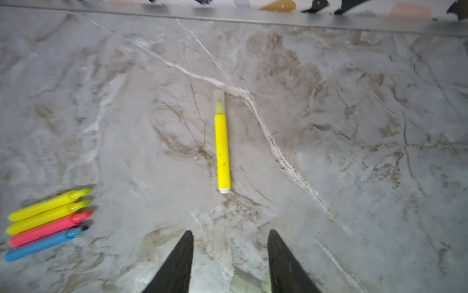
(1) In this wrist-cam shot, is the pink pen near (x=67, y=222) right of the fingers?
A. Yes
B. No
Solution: B.
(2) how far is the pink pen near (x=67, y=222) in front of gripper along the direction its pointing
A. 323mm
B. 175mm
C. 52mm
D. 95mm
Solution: D.
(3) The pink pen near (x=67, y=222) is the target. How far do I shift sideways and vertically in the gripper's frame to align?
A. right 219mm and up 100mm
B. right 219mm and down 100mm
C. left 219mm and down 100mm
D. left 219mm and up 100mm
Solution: C.
